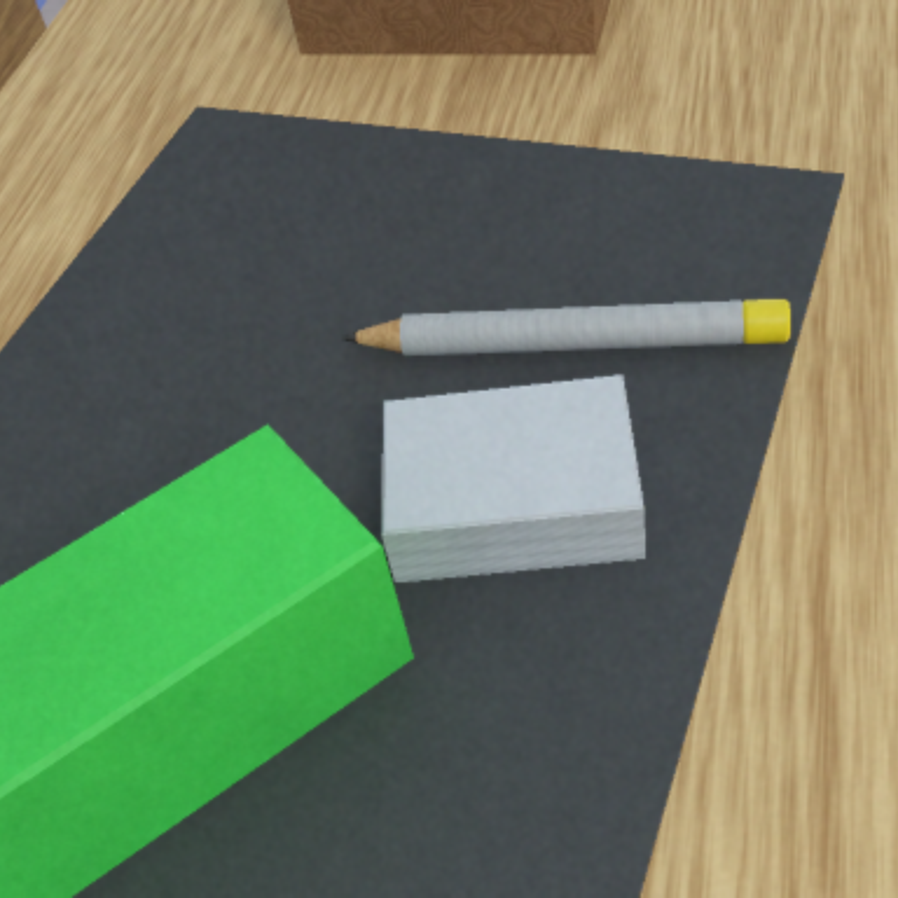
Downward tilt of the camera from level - 48°
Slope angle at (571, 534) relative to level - 90°
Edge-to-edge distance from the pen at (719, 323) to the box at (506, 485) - 0.024 m
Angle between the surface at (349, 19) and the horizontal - 90°
